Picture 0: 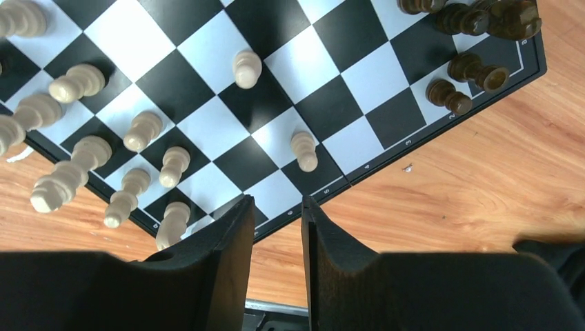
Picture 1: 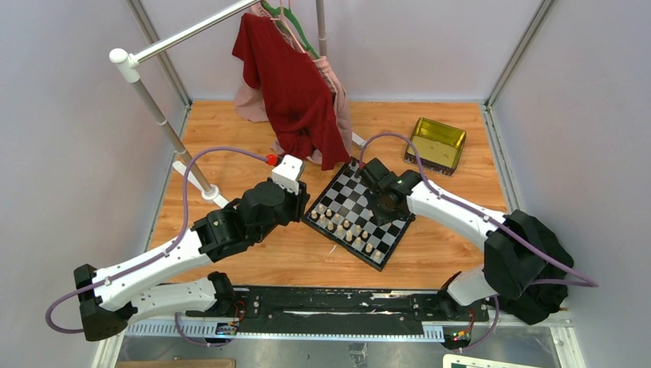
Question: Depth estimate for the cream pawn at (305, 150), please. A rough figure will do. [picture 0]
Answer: Roughly 174 mm.

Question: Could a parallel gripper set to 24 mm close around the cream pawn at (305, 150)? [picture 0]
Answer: Yes.

